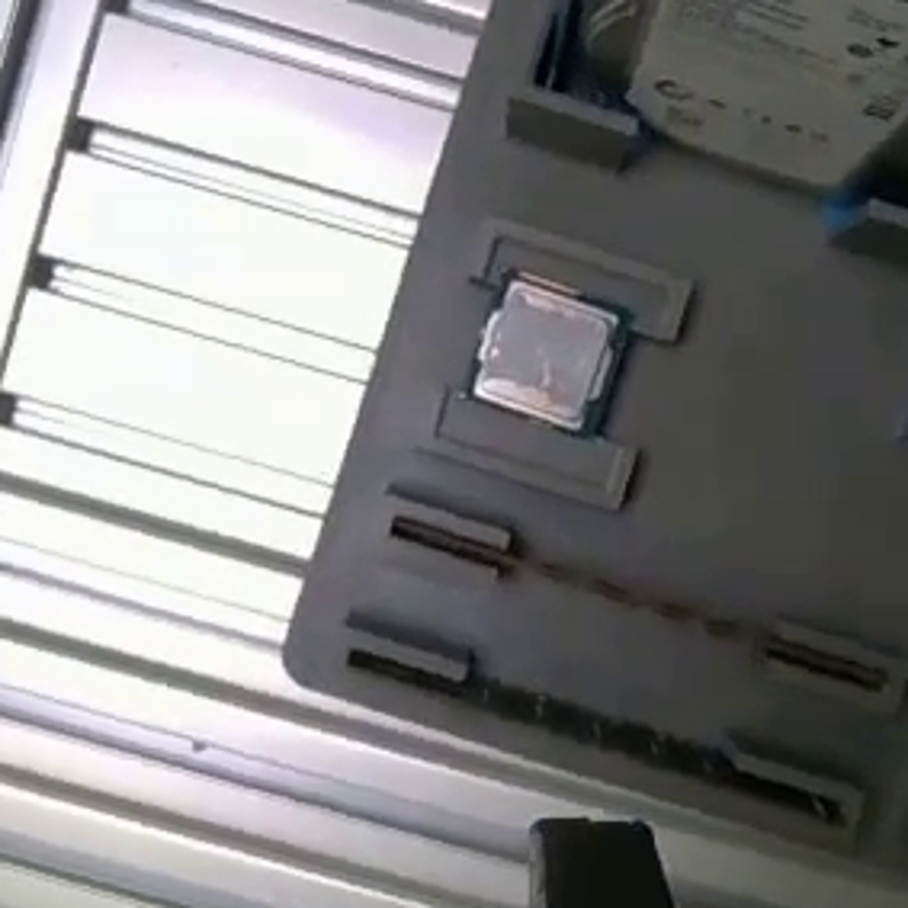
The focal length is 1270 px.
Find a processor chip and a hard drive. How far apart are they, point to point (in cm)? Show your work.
Processor chip: pixel (553, 341), depth ~ 33.3 cm
Hard drive: pixel (890, 17), depth ~ 23.1 cm
Gap in the image plane ~ 7.4 cm
Depth gap = 33.3 - 23.1 = 10.2 cm
Distance = sqrt(gap in the image plane**2 + depth gap**2) = sqrt(7.4**2 + 10.2**2) = 12.6 cm
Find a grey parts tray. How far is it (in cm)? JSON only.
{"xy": [704, 566], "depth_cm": 34.7}
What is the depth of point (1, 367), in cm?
35.1
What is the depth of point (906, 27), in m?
0.233
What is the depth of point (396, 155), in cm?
34.9
